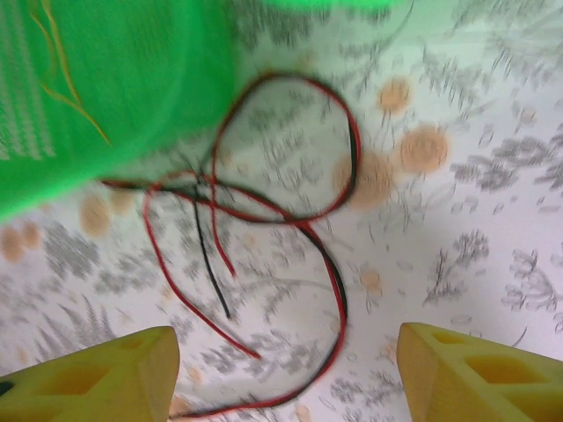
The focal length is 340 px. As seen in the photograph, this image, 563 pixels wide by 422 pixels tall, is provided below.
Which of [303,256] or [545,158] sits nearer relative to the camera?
[545,158]

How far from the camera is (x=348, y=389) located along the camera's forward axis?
0.780 ft

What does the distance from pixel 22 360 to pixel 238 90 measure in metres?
0.404

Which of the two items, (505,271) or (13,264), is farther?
(13,264)

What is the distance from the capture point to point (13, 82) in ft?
1.024

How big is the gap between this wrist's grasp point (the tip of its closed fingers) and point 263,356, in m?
0.188

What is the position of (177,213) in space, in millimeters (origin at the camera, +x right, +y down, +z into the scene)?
(-90, 2, 290)

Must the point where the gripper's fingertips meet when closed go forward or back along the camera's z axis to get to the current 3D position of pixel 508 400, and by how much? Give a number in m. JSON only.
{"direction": "back", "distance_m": 0.035}

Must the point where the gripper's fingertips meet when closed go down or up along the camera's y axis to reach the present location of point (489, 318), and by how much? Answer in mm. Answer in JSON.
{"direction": "down", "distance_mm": 28}

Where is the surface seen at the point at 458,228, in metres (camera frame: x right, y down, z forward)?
(0.104, 0.010, 0.204)

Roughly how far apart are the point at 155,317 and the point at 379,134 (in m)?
0.245

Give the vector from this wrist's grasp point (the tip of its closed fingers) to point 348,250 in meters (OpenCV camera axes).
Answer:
(0.042, -0.009, 0.139)

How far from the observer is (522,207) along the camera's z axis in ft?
0.624

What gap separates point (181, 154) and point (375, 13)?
0.176 m

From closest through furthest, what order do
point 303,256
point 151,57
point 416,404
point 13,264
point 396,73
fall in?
point 416,404 < point 396,73 < point 303,256 < point 151,57 < point 13,264

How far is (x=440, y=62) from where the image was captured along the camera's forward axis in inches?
7.98

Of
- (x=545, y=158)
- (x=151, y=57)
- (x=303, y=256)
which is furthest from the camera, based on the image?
(x=151, y=57)

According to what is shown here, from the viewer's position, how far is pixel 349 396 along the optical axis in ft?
0.780

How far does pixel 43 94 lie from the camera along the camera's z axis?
32.7cm

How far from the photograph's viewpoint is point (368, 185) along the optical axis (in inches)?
8.82

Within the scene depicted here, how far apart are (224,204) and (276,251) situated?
56 millimetres

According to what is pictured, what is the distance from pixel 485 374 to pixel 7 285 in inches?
19.47

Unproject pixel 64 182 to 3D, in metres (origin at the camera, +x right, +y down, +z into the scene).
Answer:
(-0.129, -0.017, 0.199)

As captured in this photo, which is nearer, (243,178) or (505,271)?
(505,271)

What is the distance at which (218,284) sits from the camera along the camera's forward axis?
0.277 meters

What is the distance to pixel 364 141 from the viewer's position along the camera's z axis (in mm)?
223

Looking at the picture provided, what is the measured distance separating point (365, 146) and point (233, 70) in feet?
0.375
